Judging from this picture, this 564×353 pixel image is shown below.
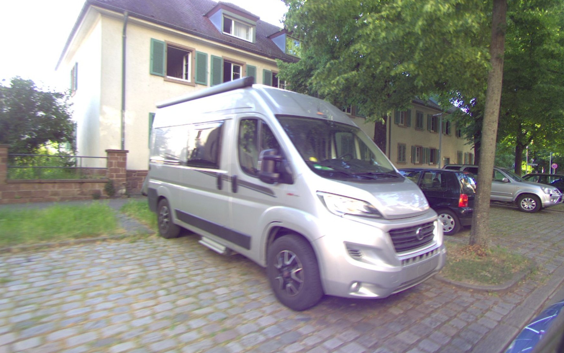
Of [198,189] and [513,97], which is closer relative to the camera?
[198,189]

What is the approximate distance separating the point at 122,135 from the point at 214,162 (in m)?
8.85

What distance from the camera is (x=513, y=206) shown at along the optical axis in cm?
1281

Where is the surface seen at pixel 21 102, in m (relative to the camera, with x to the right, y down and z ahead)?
(-8.51, -2.32, 10.27)

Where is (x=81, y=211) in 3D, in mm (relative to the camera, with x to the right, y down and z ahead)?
(-4264, 718, 6771)

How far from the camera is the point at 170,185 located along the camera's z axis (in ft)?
18.6

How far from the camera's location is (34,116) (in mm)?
10209

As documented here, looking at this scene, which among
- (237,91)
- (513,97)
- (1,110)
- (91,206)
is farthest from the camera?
(513,97)

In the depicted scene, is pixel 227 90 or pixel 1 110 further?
pixel 1 110

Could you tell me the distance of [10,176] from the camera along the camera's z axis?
872cm

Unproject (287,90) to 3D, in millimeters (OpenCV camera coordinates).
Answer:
(78, -1113, 4279)

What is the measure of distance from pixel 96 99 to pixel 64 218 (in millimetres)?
7331

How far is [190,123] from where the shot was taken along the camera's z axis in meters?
5.09

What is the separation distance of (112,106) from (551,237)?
44.3 feet

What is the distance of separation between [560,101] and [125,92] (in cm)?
1720

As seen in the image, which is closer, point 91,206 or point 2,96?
point 91,206

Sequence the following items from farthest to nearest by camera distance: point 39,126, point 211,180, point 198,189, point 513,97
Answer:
point 513,97 > point 39,126 > point 198,189 > point 211,180

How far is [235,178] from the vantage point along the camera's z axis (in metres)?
3.95

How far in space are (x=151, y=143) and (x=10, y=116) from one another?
7.46 m

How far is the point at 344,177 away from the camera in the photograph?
3211 millimetres

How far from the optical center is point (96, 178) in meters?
9.92

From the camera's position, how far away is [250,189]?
3789 millimetres

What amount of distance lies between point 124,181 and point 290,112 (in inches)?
395
